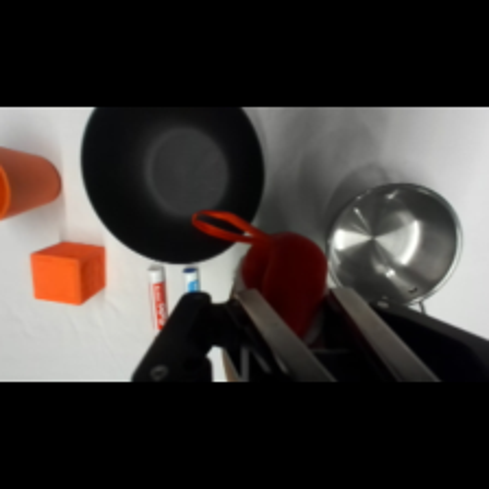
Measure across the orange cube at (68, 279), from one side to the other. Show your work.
Real span: about 7.0 cm
Edges: (68, 243), (68, 302)
Span in the image = 302 - 243 = 59 px
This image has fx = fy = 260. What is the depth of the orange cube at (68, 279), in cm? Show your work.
Depth = focal length * real span / span in the image = 260 * 7.0 / 59 = 30.8 cm
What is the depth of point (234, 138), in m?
0.267
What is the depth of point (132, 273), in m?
0.334
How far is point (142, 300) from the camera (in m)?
0.342
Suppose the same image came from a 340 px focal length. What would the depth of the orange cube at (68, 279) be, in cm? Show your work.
Depth = focal length * real span / span in the image = 340 * 7.0 / 59 = 40.3 cm
